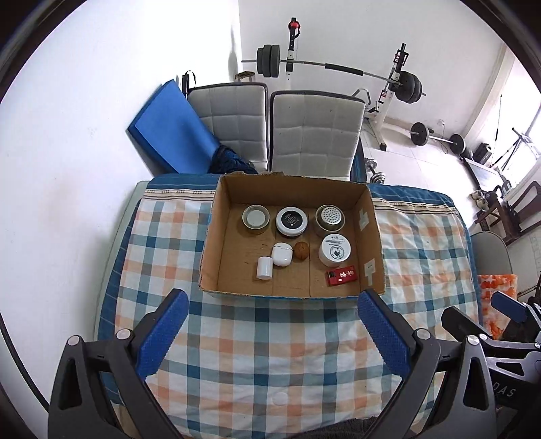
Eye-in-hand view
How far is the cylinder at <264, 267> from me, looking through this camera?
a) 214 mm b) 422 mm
b) 422 mm
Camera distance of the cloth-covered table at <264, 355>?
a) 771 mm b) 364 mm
b) 364 mm
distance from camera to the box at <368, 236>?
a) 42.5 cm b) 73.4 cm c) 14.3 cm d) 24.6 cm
a) 42.5 cm
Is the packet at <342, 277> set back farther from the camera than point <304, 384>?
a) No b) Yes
b) Yes
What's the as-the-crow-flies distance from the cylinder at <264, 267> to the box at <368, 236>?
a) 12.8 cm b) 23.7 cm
b) 23.7 cm
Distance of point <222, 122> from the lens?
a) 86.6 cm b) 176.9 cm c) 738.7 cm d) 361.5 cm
a) 86.6 cm
